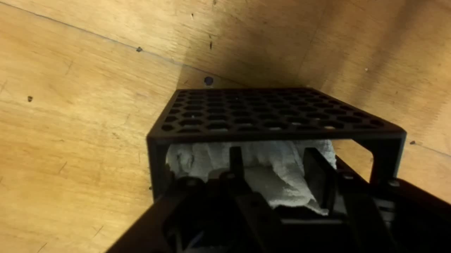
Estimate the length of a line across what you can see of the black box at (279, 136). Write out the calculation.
True size ~ 13.0 cm
Opposite edges: (147, 145), (404, 129)
Size in pixels = sqrt((404 - 147)**2 + (145 - 129)**2) = 257 px
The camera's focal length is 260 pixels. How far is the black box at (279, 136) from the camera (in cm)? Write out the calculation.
Depth = focal length * true size / size in pixels = 260 * 13.0 / 257 = 13.2 cm
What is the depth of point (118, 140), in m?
0.263
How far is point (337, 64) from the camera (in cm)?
25.3
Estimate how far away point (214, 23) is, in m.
0.233
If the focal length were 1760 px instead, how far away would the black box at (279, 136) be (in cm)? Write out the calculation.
Depth = focal length * true size / size in pixels = 1760 * 13.0 / 257 = 89.0 cm
